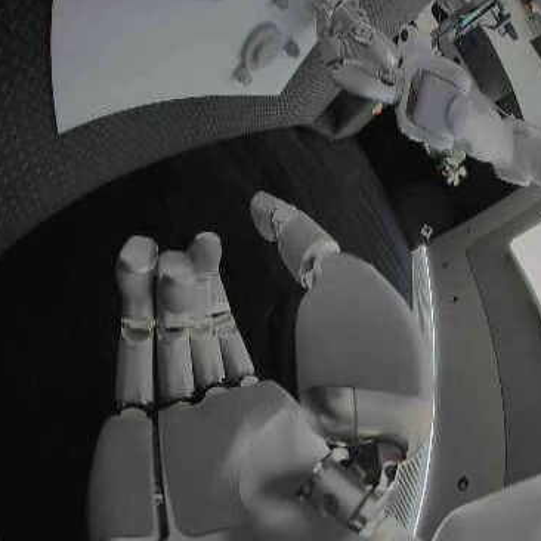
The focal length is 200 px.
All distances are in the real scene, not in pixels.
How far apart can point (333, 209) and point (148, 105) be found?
53.92 inches

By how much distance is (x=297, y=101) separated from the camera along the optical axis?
46.2 centimetres

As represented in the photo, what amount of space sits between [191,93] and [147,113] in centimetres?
6.1

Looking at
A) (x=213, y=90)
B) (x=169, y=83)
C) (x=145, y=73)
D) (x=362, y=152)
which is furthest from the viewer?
(x=362, y=152)

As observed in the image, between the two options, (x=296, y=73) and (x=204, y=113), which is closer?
(x=204, y=113)

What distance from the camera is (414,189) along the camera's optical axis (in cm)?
246.7

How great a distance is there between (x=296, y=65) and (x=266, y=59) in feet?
0.466

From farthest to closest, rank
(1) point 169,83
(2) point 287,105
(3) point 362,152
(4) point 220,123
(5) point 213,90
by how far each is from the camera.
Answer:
(3) point 362,152 → (2) point 287,105 → (4) point 220,123 → (5) point 213,90 → (1) point 169,83

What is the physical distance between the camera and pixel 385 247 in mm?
1989

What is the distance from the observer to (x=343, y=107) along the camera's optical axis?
1236 mm

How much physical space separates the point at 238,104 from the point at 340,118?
1.319 m

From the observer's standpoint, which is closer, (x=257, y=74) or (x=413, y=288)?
(x=257, y=74)

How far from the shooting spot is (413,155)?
89.80 inches

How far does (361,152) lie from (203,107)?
2.622 meters

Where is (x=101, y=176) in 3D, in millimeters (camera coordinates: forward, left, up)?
(185, 212, 96)

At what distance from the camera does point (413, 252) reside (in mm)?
2861

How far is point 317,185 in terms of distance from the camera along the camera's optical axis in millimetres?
1317

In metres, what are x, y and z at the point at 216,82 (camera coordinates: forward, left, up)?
(0.217, 0.070, 0.203)

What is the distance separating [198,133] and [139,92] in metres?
0.152

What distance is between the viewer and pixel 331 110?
127.3cm

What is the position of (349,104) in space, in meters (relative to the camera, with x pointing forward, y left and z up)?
(1.211, -0.590, 0.968)

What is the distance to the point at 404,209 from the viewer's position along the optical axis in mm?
2639

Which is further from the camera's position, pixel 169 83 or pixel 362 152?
pixel 362 152
